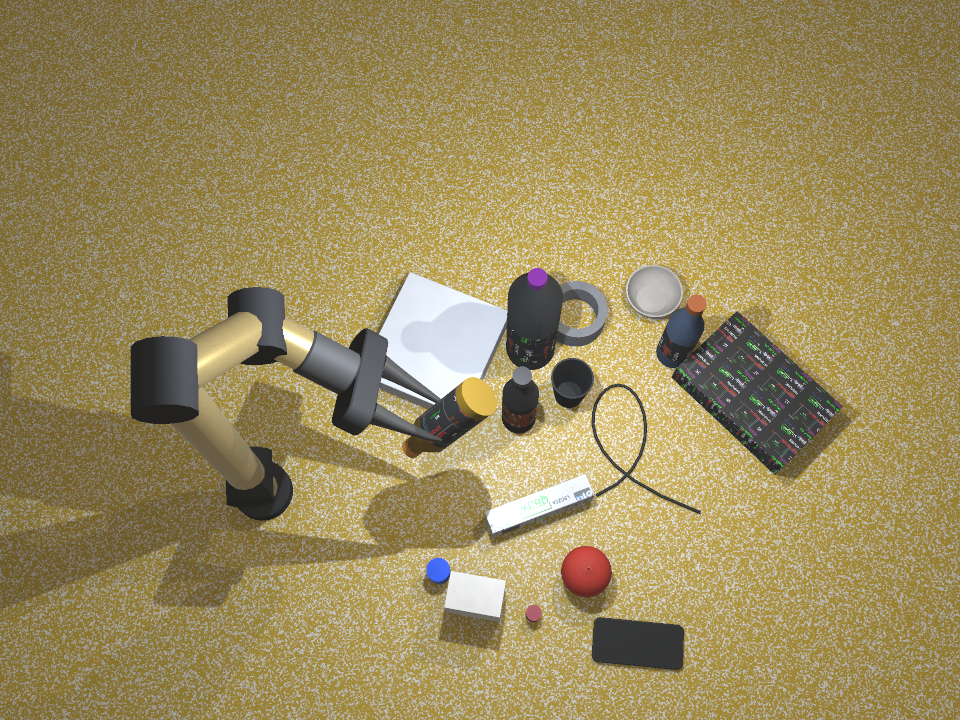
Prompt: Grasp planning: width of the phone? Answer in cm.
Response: around 7 cm

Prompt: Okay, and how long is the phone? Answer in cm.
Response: around 15 cm

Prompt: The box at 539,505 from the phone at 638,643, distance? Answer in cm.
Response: around 27 cm

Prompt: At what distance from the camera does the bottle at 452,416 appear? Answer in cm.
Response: around 143 cm

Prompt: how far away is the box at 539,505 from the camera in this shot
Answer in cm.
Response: around 171 cm

